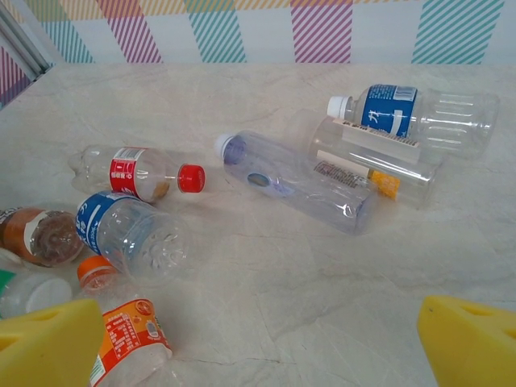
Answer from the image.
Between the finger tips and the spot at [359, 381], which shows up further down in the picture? The spot at [359, 381].
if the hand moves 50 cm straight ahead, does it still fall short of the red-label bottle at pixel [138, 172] No.
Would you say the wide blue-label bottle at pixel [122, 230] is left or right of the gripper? Left.
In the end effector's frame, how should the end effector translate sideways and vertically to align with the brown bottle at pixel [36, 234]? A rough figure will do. 21 cm left / 9 cm down.
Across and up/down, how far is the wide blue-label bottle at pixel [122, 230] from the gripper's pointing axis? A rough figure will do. 12 cm left / 7 cm down.
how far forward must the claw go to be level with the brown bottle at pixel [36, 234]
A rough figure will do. 18 cm.
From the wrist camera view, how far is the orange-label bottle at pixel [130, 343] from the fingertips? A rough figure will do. 17 cm.
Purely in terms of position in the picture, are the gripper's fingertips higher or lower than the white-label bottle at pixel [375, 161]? Lower.
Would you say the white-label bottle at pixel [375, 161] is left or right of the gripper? Right.
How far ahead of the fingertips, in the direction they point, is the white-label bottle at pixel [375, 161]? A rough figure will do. 21 cm.
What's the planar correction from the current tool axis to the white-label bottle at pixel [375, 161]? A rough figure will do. 11 cm right / 3 cm down.
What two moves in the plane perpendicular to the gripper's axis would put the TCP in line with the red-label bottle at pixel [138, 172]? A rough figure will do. 12 cm left / 5 cm down.
